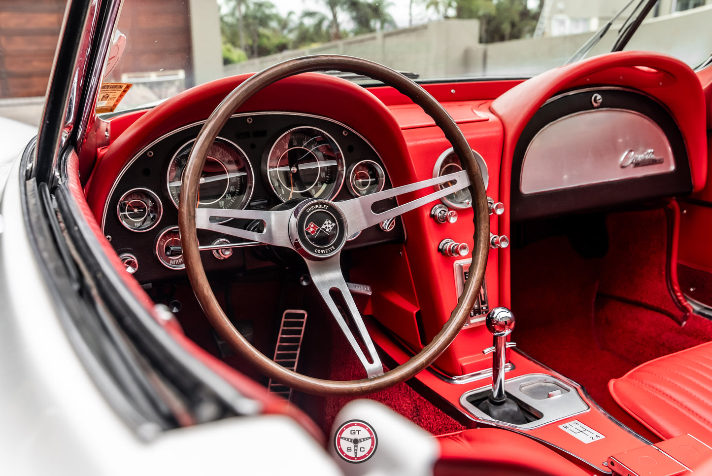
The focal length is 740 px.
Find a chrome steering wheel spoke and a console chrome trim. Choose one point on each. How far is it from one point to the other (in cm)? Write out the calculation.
Chrome steering wheel spoke: at (365, 203), depth ≈ 91.4 cm
Console chrome trim: at (541, 406), depth ≈ 99.7 cm
Gap in the image plane ≈ 36.2 cm
Depth gap = 99.7 - 91.4 = 8.3 cm
Total distance = √(gap in the image plane² + depth gap²) = √(36.2² + 8.3²) = 37.1 cm
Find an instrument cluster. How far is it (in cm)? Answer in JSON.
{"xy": [237, 183], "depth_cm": 97.8}
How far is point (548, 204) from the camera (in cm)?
115.0
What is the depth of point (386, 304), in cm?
117.8
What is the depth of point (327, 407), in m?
1.159
